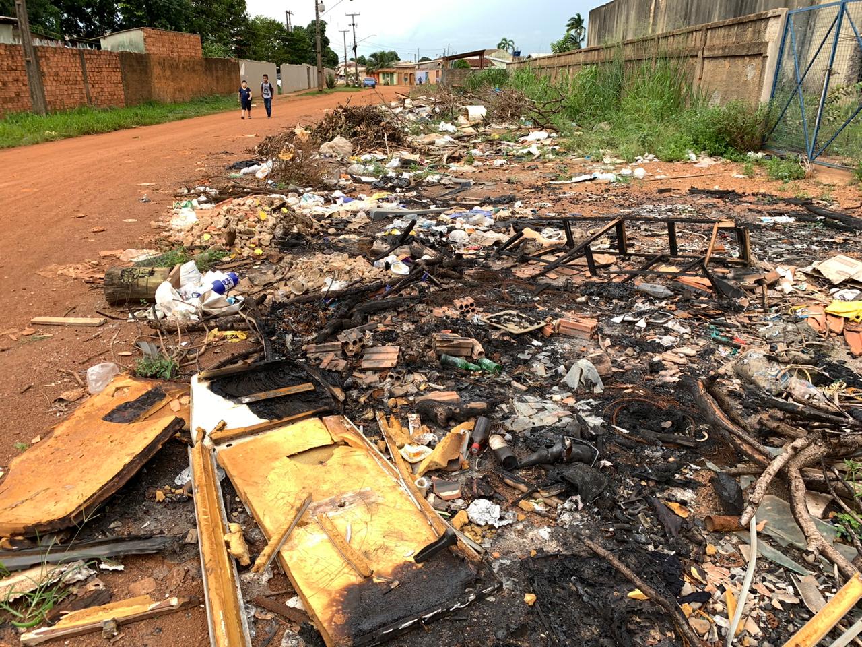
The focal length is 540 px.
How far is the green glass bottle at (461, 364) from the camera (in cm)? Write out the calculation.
Edges: (439, 359), (481, 368)
Actual size ≈ 32.5 cm
Size in pixels = √((481 − 439)² + (368 − 359)²) = 43 px
Distance = focal length × actual size ÷ size in pixels = 540 × 32.5 ÷ 43 = 408.1 cm
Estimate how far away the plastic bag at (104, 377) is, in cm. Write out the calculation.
Edges: (116, 363), (88, 391)
Actual size ≈ 28.4 cm
Size in pixels = √((116 − 88)² + (391 − 363)²) = 40 px
Distance = focal length × actual size ÷ size in pixels = 540 × 28.4 ÷ 40 = 383.4 cm
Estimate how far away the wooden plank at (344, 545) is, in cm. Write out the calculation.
Edges: (316, 515), (370, 576)
Actual size ≈ 34.7 cm
Size in pixels = √((370 − 316)² + (576 − 515)²) = 81 px
Distance = focal length × actual size ÷ size in pixels = 540 × 34.7 ÷ 81 = 231.3 cm
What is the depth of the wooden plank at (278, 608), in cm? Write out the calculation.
Edges: (254, 598), (309, 621)
Actual size ≈ 24.3 cm
Size in pixels = √((309 − 254)² + (621 − 598)²) = 60 px
Distance = focal length × actual size ÷ size in pixels = 540 × 24.3 ÷ 60 = 218.7 cm
